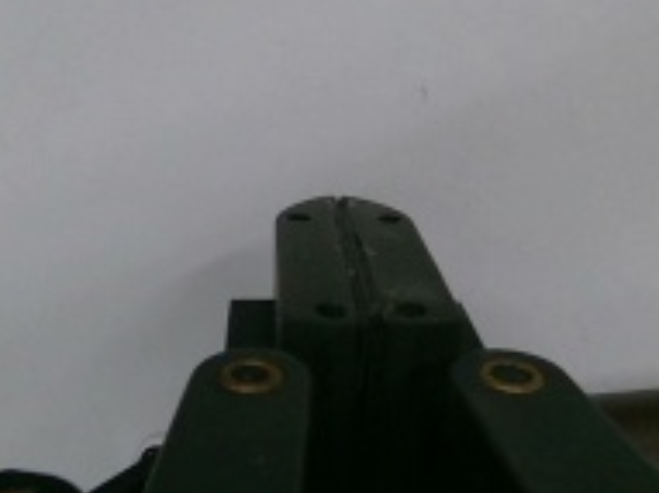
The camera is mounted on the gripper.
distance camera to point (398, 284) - 3.3 in
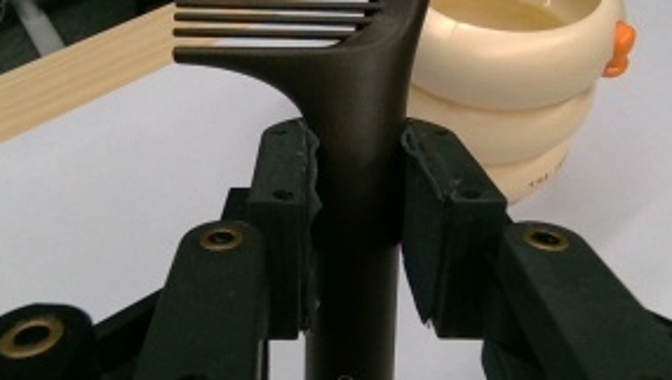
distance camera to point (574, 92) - 7.7 in
